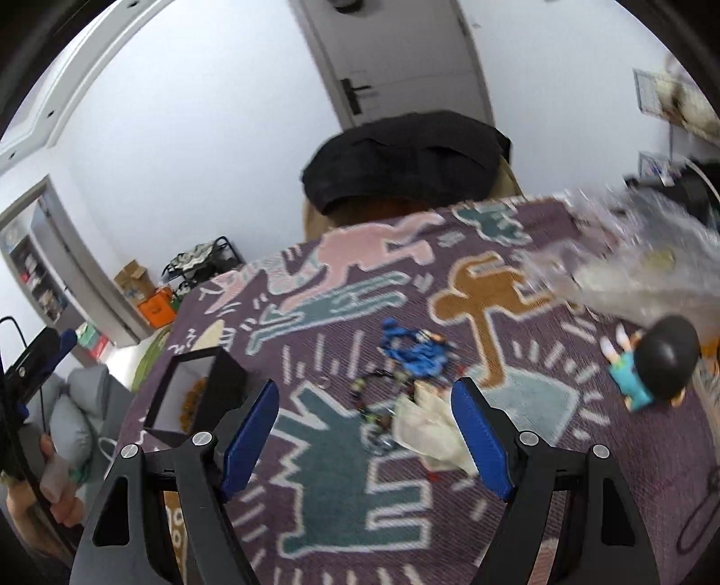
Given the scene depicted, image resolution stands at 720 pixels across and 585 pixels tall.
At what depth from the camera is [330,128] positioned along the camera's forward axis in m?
1.328

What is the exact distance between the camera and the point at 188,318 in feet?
1.593

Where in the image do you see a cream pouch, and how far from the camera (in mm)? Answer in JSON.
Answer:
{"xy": [428, 428], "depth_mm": 183}

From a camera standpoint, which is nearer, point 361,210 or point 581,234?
point 581,234

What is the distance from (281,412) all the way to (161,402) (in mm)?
169

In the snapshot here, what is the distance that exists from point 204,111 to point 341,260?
1.637 m

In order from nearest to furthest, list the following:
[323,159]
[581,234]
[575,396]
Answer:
1. [575,396]
2. [581,234]
3. [323,159]

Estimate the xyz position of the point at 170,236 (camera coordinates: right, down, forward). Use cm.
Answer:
(-151.2, -57.3, 172.9)

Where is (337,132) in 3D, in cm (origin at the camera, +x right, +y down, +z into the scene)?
(-15.2, -101.3, 134.4)

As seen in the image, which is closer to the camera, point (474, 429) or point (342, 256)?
point (474, 429)

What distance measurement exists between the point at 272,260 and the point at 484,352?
40.0cm

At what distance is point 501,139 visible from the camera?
1.671ft

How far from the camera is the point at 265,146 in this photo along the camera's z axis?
4.503 feet

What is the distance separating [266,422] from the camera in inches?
3.86

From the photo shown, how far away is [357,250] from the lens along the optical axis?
43.7cm

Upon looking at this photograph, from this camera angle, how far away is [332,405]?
0.258 m

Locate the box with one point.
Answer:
[194, 392]

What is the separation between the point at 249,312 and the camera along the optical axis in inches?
16.83

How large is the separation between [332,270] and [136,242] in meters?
2.345
